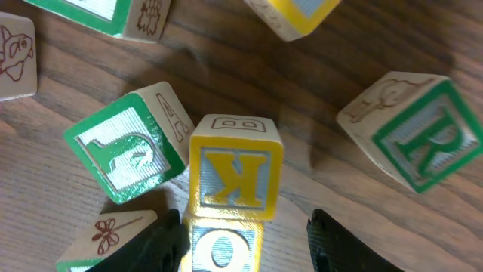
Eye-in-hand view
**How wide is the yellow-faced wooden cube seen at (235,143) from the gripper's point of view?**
2.9 centimetres

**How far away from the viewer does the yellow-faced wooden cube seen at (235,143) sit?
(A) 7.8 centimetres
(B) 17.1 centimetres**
(A)

